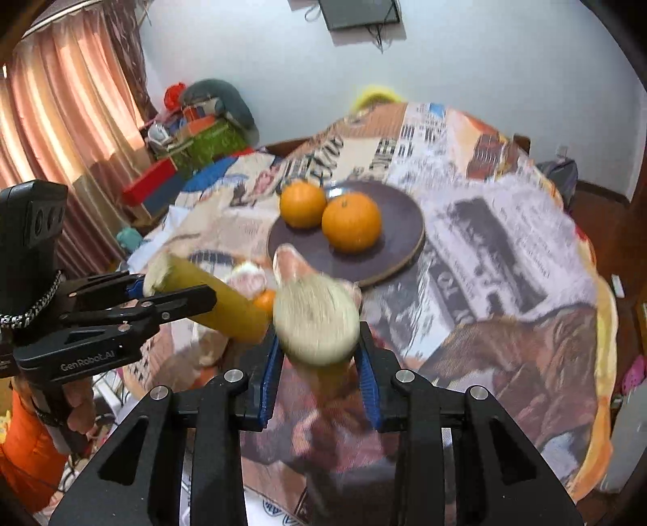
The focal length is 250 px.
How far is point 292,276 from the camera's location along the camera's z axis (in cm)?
23.8

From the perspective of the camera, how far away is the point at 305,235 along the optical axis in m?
0.325

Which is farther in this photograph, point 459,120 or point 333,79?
point 333,79

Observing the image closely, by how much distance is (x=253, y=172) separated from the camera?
0.965 m

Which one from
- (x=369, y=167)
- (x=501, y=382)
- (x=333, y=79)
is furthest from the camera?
(x=333, y=79)

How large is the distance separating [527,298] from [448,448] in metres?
0.175

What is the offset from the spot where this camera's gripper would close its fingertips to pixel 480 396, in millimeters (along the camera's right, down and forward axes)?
(53, 6, -68)

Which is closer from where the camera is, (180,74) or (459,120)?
(459,120)

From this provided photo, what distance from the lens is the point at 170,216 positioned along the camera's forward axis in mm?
772

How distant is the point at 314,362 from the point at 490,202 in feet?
1.063

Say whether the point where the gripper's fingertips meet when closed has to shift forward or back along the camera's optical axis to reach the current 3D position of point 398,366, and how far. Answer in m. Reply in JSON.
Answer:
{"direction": "back", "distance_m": 0.045}

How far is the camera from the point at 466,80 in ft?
2.915

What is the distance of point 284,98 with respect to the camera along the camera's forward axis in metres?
1.348

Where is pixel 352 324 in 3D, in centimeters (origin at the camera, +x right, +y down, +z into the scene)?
(1.5, 2.4, 10.5)

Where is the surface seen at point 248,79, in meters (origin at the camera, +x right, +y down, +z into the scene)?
(-0.459, -1.266, 1.284)

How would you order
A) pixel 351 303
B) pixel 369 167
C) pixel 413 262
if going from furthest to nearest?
pixel 369 167 → pixel 413 262 → pixel 351 303

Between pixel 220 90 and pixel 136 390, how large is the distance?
1724mm

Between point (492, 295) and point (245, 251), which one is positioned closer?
point (492, 295)

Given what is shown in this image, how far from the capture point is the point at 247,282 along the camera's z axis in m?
0.240

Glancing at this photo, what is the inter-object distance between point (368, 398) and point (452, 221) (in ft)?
0.858

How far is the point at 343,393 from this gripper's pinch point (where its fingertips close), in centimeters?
7.6

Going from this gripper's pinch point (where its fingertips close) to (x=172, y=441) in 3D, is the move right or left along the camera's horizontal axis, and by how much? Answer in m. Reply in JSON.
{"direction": "left", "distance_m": 0.045}

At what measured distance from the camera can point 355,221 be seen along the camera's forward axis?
24.9cm

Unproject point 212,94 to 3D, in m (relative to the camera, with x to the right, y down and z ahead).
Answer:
(-0.690, -1.159, 1.260)

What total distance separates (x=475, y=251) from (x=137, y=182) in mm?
1214

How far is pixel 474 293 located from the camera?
0.201m
